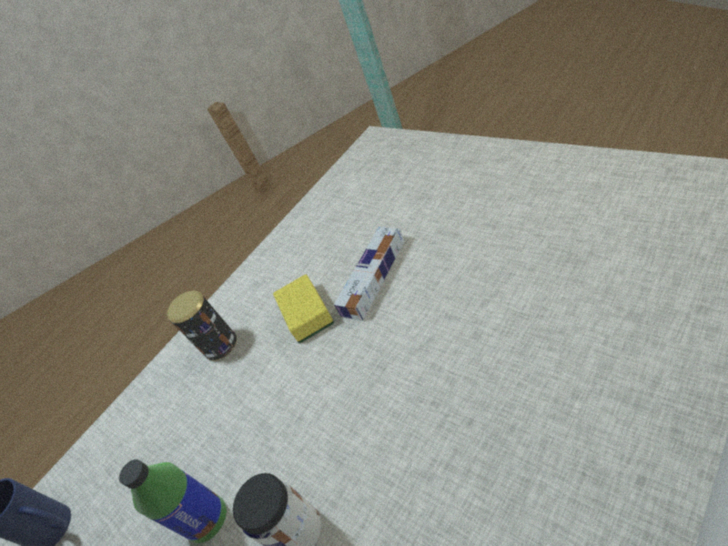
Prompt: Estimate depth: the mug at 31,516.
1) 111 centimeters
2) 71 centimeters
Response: 2)

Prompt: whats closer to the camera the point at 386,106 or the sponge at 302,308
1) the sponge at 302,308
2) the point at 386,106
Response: 1)

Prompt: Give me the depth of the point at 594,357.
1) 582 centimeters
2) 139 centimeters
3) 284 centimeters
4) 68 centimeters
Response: 4)

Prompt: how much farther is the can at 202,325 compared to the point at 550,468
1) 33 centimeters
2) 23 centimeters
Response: 2)

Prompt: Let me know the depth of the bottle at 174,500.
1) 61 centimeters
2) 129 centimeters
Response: 1)

